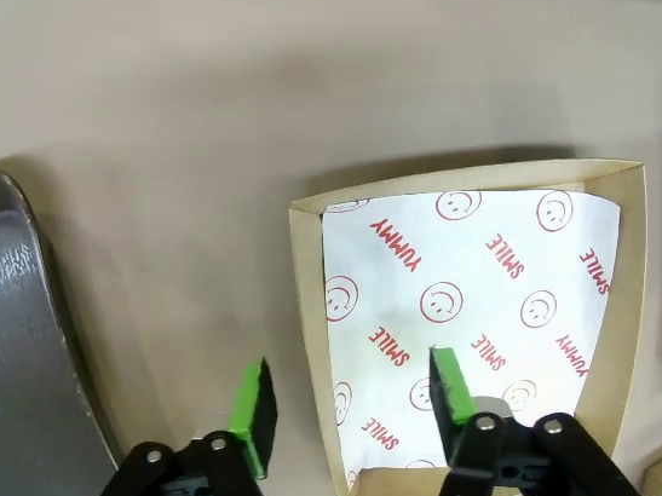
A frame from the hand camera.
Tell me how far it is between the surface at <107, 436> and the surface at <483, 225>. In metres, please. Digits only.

0.20

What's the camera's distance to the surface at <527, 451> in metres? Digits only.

0.09

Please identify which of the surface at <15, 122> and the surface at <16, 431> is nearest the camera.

surface at <15, 122>

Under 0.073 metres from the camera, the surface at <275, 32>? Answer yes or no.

no

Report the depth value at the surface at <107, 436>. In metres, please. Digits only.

0.18

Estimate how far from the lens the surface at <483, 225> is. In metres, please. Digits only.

0.17

